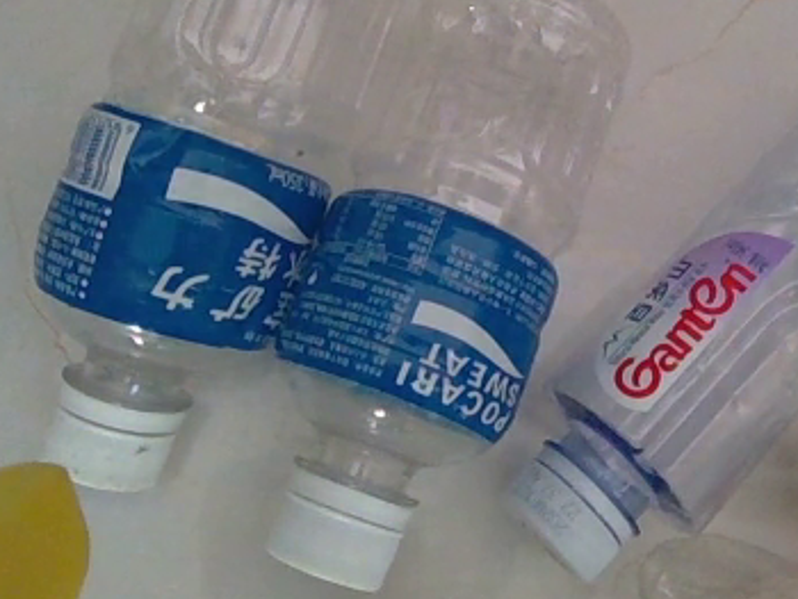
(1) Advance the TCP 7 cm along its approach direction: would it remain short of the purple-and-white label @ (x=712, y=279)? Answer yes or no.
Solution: yes
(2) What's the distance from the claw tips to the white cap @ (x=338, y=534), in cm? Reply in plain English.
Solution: Straight-line range from the fingertips to the white cap @ (x=338, y=534): 12.8 cm.
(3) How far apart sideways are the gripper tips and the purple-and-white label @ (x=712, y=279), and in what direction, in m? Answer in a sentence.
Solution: The lateral move that lines the hand up with the purple-and-white label @ (x=712, y=279) is 0.049 m right.
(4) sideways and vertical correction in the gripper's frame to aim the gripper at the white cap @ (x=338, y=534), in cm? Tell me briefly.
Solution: Move the gripper 4.2 cm left and 9.1 cm down.
